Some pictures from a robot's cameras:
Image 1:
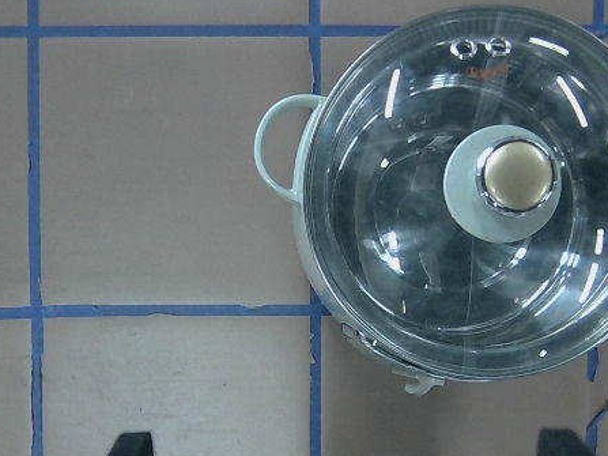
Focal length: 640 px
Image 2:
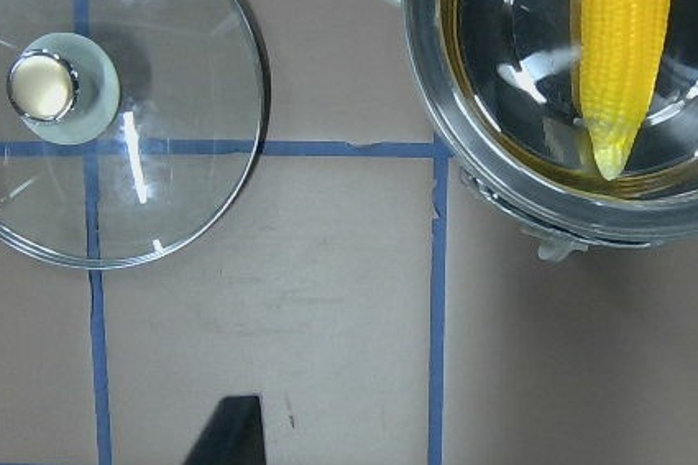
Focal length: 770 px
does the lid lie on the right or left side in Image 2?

left

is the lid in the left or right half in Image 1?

right

